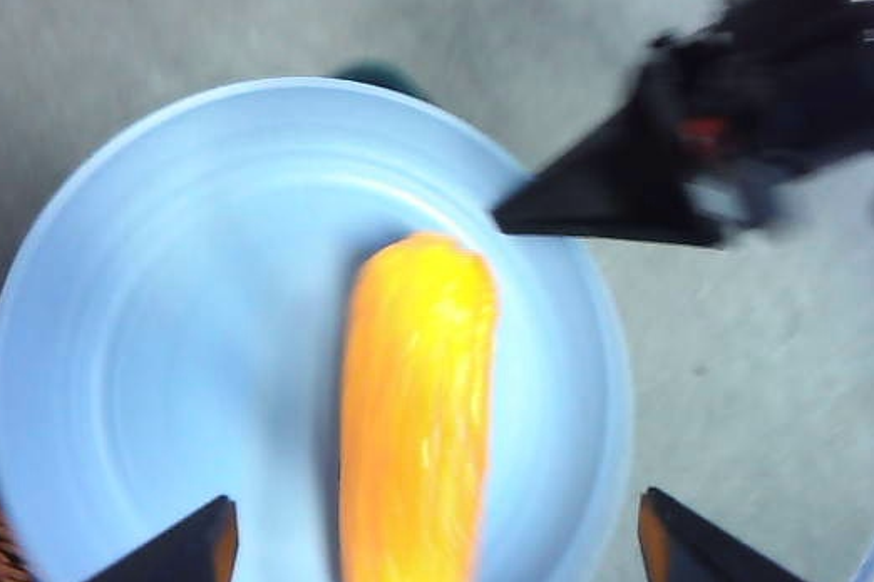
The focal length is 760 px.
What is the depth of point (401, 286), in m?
0.23
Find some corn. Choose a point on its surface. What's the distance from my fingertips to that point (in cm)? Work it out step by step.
Where the fingertips would meet: at (447, 512), depth: about 12.3 cm
Corn: at (414, 449), depth: about 22.3 cm
Ahead = object depth - fingertip depth = 22.3 - 12.3 = 10.0 cm
Right of the fingertips: about -0.9 cm
Down from the fingertips: about 0.5 cm
Total distance = sqrt(ahead^2 + right^2 + down^2) = sqrt(10.0^2 + (-0.9)^2 + 0.5^2) = 10.1 cm
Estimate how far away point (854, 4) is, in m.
0.22
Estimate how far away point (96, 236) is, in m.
0.23
